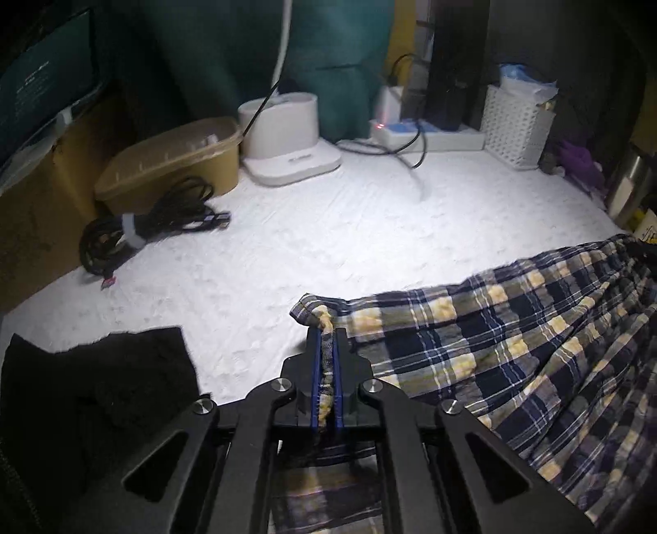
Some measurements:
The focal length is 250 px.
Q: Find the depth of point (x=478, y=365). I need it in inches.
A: 4.7
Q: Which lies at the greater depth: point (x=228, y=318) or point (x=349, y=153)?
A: point (x=349, y=153)
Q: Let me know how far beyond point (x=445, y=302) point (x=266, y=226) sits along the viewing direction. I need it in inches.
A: 1.9
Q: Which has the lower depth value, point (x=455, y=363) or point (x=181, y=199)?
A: point (x=455, y=363)
